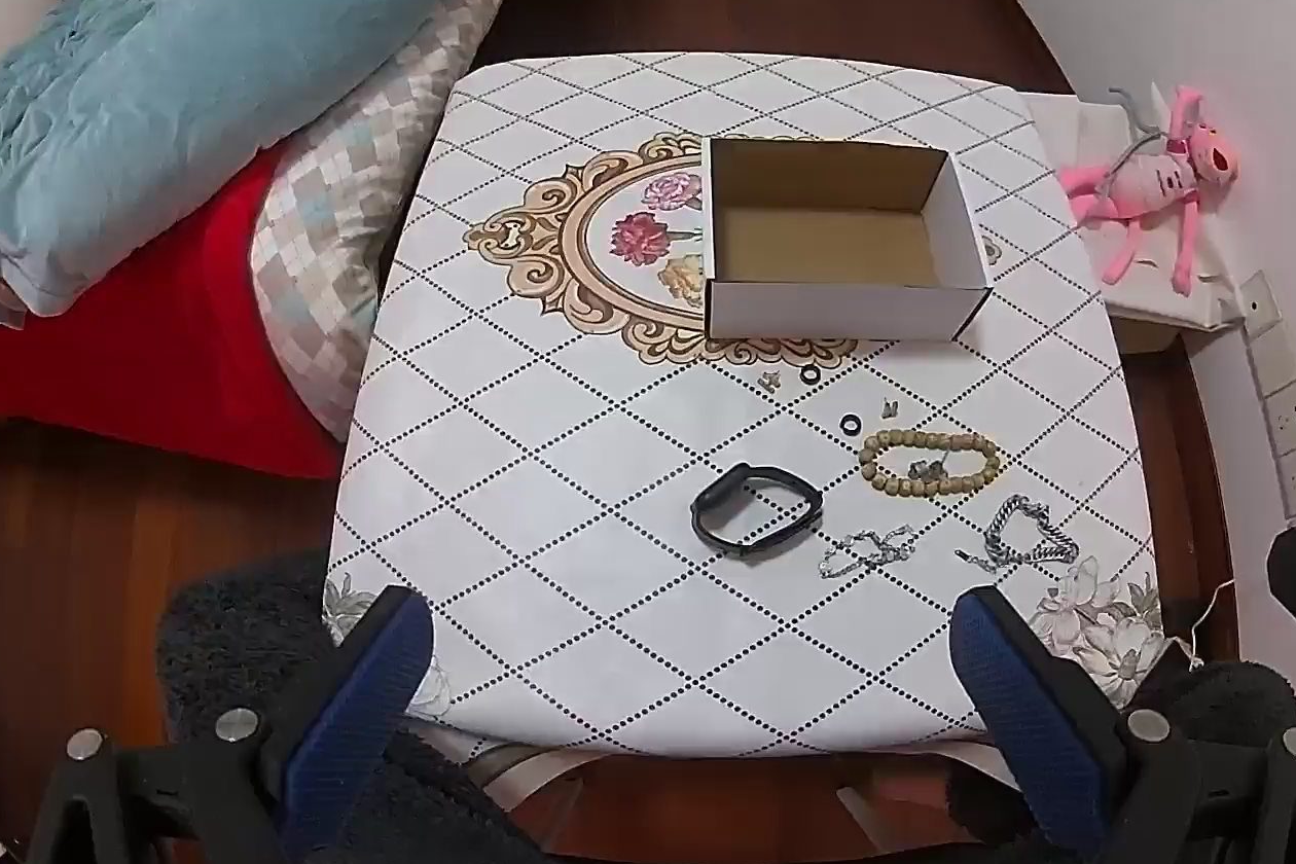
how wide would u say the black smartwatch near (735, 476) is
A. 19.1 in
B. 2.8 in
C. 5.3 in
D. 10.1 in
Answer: B
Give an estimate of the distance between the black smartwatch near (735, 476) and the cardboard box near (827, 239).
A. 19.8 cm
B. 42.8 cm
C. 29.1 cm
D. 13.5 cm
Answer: A
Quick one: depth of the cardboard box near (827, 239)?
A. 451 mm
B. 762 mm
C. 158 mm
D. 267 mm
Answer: A
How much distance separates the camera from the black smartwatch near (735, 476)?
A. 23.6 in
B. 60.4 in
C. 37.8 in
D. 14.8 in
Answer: D
